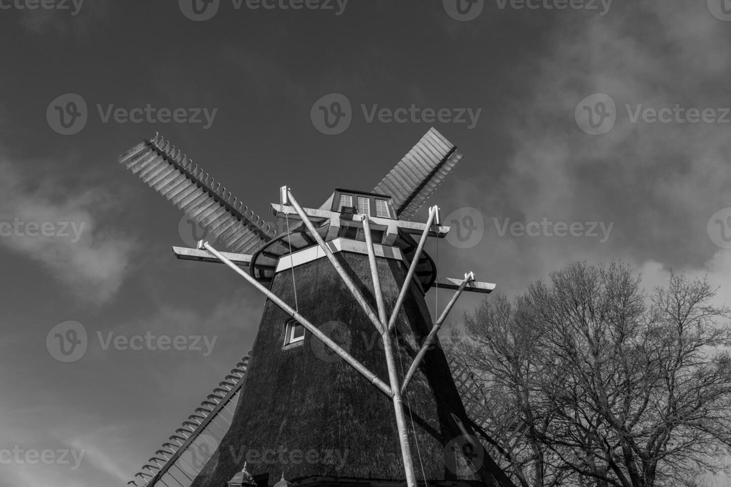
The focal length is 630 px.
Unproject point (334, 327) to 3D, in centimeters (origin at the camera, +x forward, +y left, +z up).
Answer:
(1246, 60, -166)

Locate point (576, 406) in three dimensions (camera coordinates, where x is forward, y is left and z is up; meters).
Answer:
(17.27, -5.76, -4.44)

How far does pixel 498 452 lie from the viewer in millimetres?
17578

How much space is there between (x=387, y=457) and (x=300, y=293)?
14.7 feet

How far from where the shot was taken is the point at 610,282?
19.0 meters

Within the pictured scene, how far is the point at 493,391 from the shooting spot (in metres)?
19.3

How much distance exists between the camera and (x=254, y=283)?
1359cm

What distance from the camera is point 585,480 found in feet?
56.9

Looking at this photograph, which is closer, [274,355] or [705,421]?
[274,355]

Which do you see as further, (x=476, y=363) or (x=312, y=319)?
(x=476, y=363)

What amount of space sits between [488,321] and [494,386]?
265cm

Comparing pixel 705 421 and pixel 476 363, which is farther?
pixel 476 363

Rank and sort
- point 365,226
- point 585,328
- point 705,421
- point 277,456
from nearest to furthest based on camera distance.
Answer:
point 277,456, point 365,226, point 705,421, point 585,328

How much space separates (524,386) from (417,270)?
5.72 meters

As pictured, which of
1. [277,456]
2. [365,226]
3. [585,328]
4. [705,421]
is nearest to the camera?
[277,456]

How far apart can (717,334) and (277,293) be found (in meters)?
11.6

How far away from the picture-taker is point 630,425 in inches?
646

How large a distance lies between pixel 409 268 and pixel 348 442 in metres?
5.29

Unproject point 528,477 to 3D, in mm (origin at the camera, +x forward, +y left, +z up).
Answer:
(18953, -4892, -7007)

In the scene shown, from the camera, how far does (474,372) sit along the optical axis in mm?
21016

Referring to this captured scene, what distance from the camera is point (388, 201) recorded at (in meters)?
15.3

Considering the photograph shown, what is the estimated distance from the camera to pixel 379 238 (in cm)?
1449

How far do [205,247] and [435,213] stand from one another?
214 inches
